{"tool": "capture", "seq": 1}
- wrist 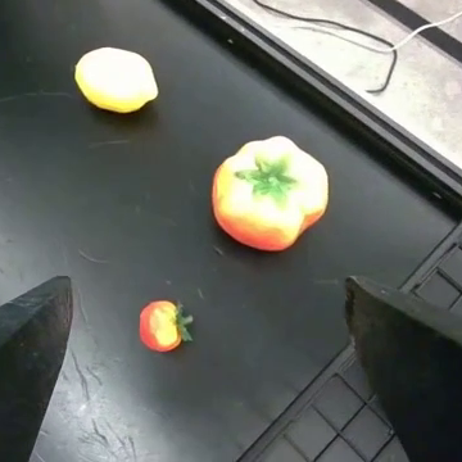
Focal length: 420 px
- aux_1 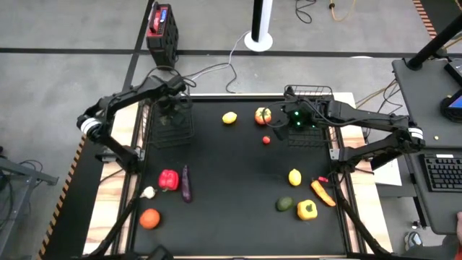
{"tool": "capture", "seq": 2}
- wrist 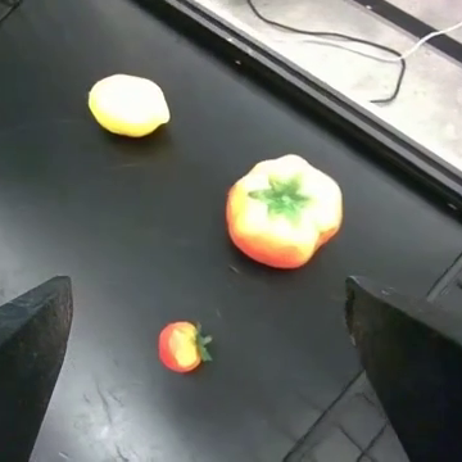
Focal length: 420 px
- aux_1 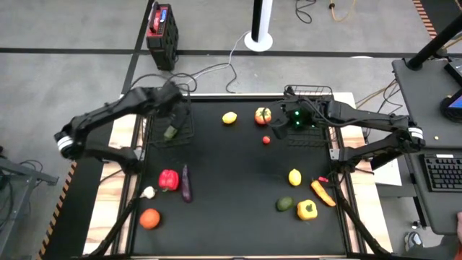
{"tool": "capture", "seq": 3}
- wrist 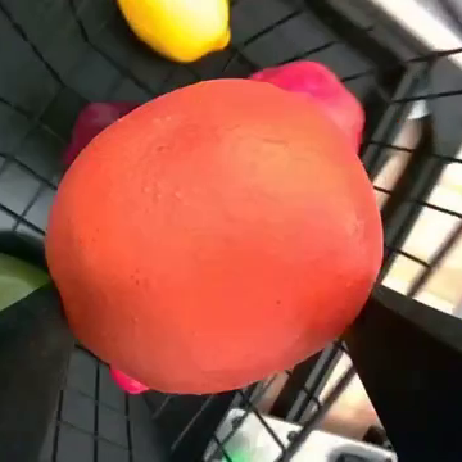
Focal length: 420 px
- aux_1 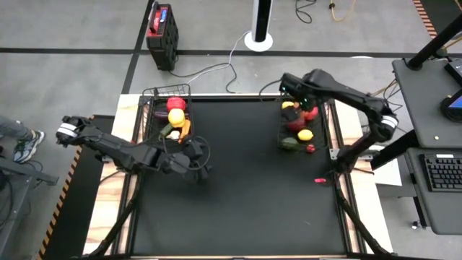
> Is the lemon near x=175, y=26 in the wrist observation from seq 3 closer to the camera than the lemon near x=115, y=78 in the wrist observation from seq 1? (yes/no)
Yes.
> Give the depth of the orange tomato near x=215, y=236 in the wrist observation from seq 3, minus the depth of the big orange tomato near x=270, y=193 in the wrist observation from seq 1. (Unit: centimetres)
-20 centimetres.
